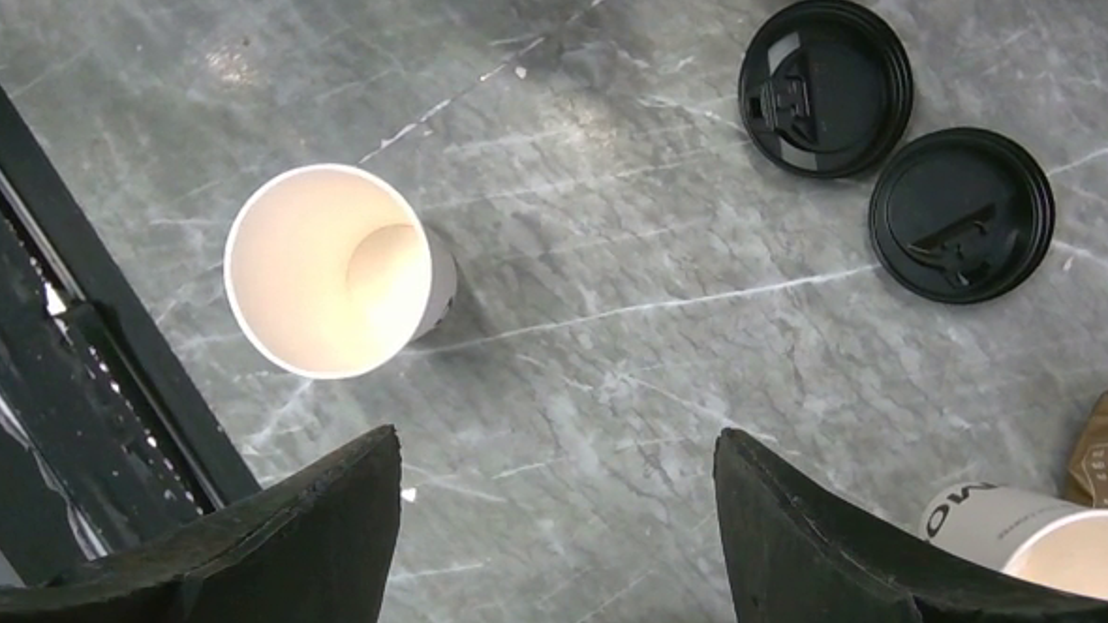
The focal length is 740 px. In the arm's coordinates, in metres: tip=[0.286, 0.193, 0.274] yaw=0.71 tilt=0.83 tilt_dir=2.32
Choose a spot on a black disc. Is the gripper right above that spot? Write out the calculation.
Black disc: at (825, 74)
Spot straight below the gripper: (602, 365)
Gap right in the image ≈ 0.118 m
Gap up in the image ≈ 0.156 m
Image right, in the arm's axes = (cos(yaw), sin(yaw)) = (cos(0.71), sin(0.71)) = (0.758, 0.652)
Image up, in the arm's axes = (-sin(yaw), cos(yaw)) = (-0.652, 0.758)
Move = gap right × image right + gap up × image up = 0.118 × (0.758, 0.652) + 0.156 × (-0.652, 0.758) = (-0.012, 0.195) m
Goal = tip + move = (0.286, 0.193) + (-0.012, 0.195) = (0.274, 0.388) m
Distance to move = √((-0.012)² + 0.195²) = 0.195 m
Lined up (within 0.02 m)? 0.195 ≥ 0.02, so no
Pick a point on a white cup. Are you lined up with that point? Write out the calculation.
White cup: at (337, 276)
Spot straight below the gripper: (602, 365)
Gap right in the image ≈ -0.144 m
Gap up in the image ≈ 0.049 m
Image right, in the arm's axes = (cos(yaw), sin(yaw)) = (cos(0.71), sin(0.71)) = (0.758, 0.652)
Image up, in the arm's axes = (-sin(yaw), cos(yaw)) = (-0.652, 0.758)
Move = gap right × image right + gap up × image up = -0.144 × (0.758, 0.652) + 0.049 × (-0.652, 0.758) = (-0.141, -0.057) m
Goal = tip + move = (0.286, 0.193) + (-0.141, -0.057) = (0.145, 0.136) m
Distance to move = √((-0.141)² + (-0.057)²) = 0.152 m
Lined up (within 0.02 m)? 0.152 ≥ 0.02, so no
